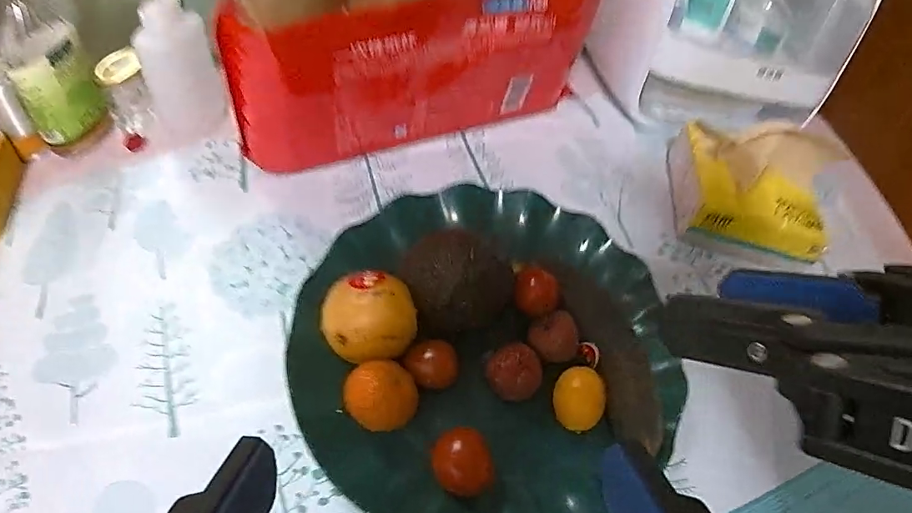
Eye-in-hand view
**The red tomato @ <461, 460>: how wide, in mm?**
30 mm

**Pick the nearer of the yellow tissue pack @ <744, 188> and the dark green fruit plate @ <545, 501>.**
The dark green fruit plate

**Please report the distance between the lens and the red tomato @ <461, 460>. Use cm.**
25.9 cm

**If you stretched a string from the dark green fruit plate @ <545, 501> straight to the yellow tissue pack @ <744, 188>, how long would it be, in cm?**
27.4 cm

